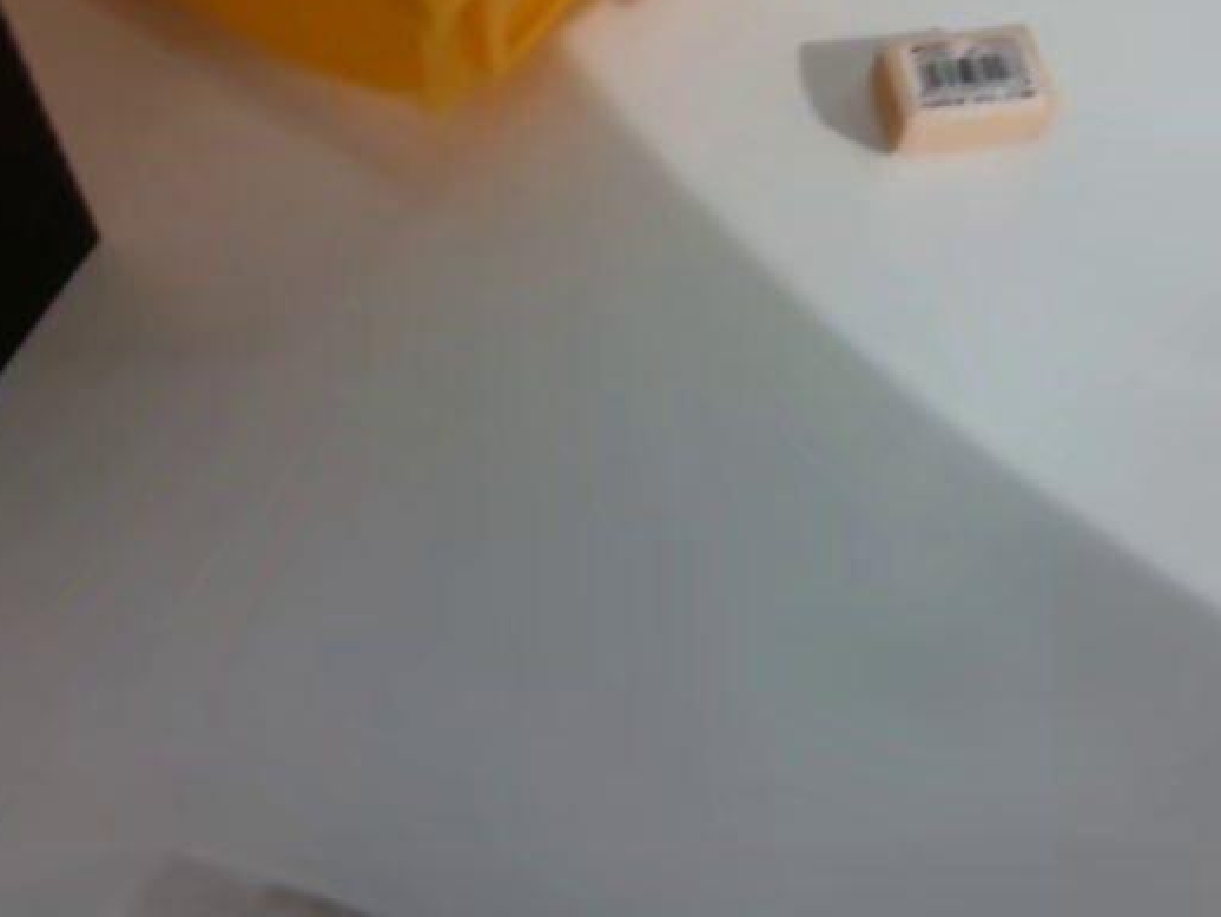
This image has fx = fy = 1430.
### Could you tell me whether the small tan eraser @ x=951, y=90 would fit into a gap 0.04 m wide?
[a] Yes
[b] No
[a] Yes

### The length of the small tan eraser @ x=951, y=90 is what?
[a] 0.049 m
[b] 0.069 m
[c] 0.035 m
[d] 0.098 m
[c] 0.035 m

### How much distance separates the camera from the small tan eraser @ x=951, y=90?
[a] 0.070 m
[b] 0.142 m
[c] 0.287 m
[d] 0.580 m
[c] 0.287 m

